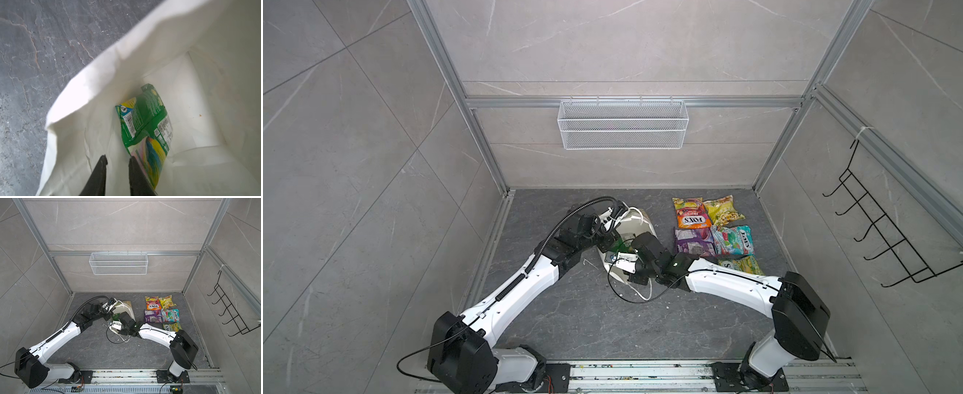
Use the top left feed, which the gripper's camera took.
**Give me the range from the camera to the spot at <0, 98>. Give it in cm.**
about 14.3 cm

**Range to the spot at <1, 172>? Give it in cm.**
about 13.1 cm

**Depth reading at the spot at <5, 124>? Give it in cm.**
about 14.1 cm

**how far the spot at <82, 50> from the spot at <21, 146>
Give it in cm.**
about 18.5 cm

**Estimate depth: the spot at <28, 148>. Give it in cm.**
about 14.9 cm

